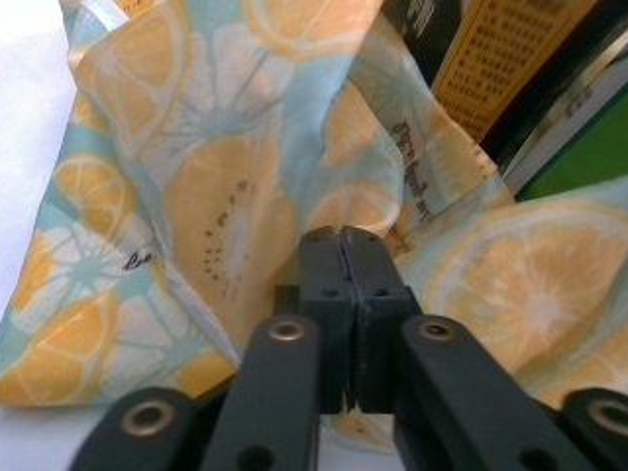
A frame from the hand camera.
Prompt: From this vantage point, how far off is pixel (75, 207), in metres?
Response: About 0.124 metres.

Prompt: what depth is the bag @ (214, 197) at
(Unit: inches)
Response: 3.6 inches, roughly.

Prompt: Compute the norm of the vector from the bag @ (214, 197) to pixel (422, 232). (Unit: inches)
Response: Estimated: 2.0 inches.

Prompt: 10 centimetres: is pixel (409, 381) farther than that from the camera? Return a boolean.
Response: false

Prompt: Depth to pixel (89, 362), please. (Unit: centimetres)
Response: Roughly 10.5 centimetres from the viewpoint.

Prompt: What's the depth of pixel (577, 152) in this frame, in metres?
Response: Its depth is about 0.093 metres.

